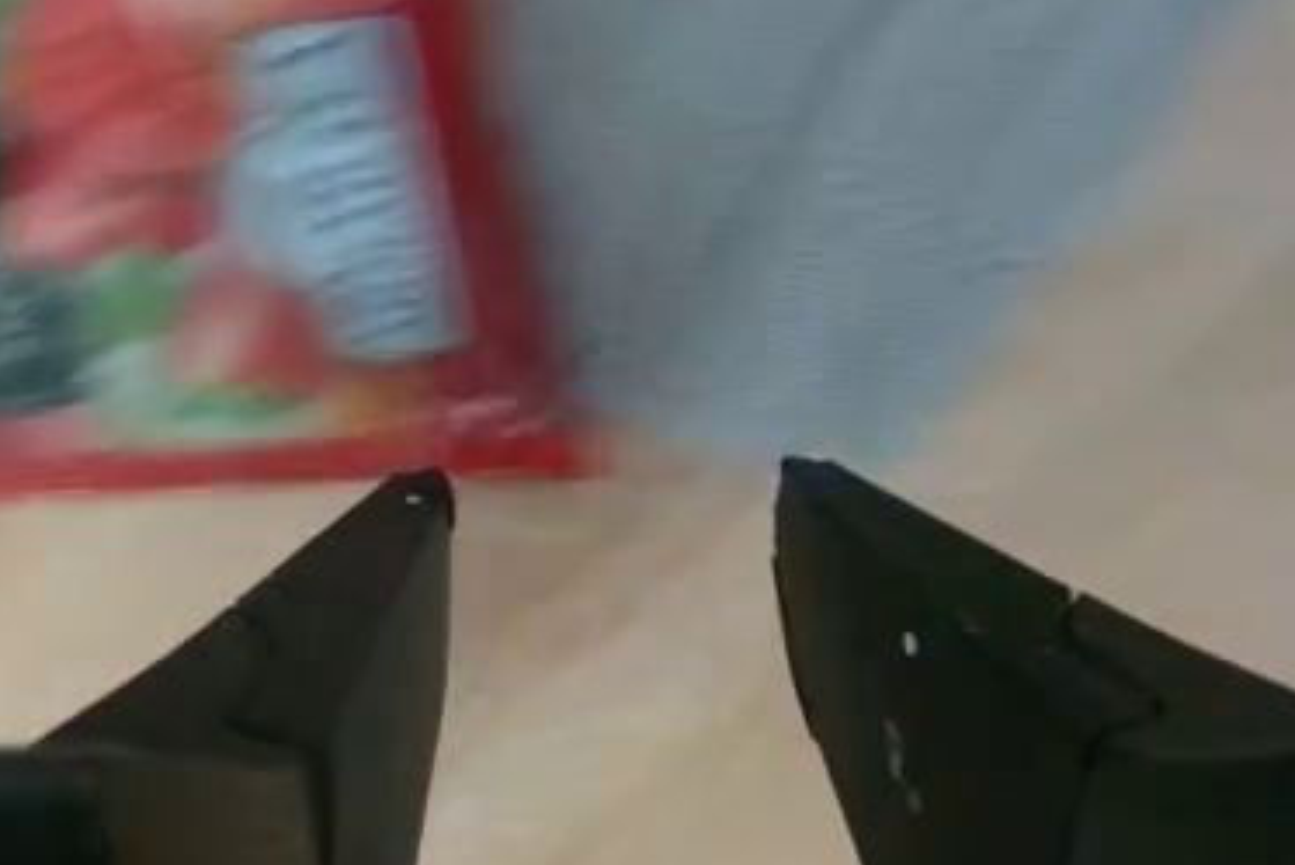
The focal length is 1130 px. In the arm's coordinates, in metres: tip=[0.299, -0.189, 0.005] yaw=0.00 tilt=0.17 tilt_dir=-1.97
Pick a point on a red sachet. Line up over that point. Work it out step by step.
Red sachet: at (130, 151)
Going straight down, the gripper lands at: (601, 406)
Gap right in the image ≈ -0.046 m
Gap up in the image ≈ 0.030 m
Image right, in the arm's axes = (cos(yaw), sin(yaw)) = (cos(0.00), sin(0.00)) = (1.000, 0.000)
Image up, in the arm's axes = (-sin(yaw), cos(yaw)) = (0.000, 1.000)
Move = gap right × image right + gap up × image up = -0.046 × (1.000, 0.000) + 0.030 × (0.000, 1.000) = (-0.046, 0.030) m
Target = tip + move = (0.299, -0.189) + (-0.046, 0.030) = (0.253, -0.159) m
Length of the move = √((-0.046)² + 0.030²) = 0.055 m
Lined up already (within 0.02 m)? 0.055 ≥ 0.02, so no
